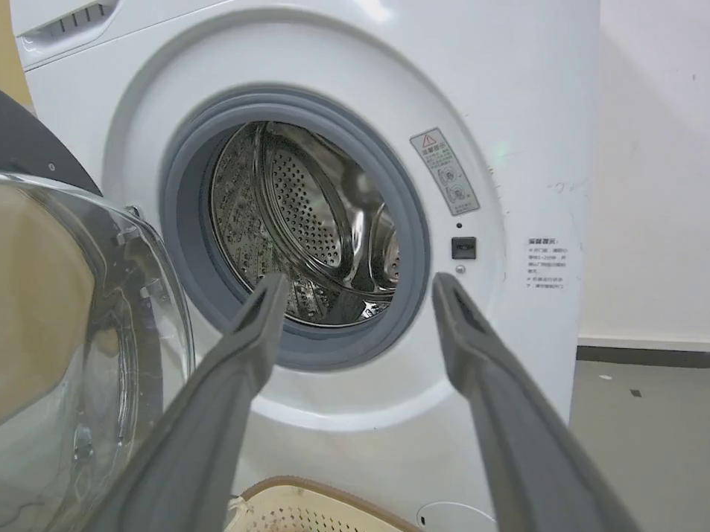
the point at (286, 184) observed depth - 0.780 m
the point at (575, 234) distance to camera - 0.294 m
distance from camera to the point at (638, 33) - 0.609 m
